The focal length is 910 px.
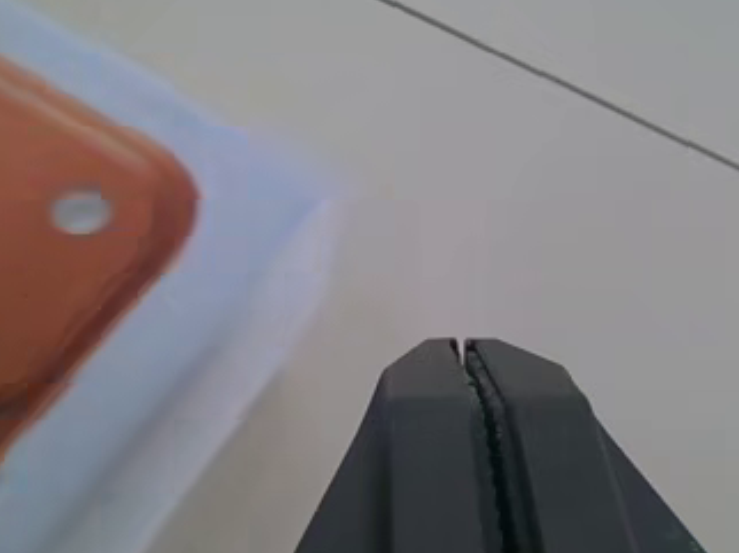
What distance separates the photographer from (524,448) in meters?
0.071

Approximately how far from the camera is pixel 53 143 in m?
0.125

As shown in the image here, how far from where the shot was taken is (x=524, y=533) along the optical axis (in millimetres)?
65

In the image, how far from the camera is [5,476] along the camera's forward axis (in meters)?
0.101

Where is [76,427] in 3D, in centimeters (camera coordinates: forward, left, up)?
(10.6, 3.4, -1.8)

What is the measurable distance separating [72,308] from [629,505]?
0.073 meters

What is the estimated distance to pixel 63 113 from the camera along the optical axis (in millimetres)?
128

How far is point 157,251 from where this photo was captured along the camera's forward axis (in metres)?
0.118

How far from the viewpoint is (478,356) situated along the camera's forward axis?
0.091m

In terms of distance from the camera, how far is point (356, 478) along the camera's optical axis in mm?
71

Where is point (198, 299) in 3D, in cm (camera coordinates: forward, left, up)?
(11.7, 2.2, -0.3)

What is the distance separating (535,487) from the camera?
2.63 inches

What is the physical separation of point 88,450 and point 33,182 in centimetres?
3.8

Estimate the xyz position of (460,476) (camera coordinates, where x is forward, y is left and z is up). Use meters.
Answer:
(0.068, -0.007, -0.015)

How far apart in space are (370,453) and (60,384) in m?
0.050

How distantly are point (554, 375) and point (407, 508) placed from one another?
0.075 ft
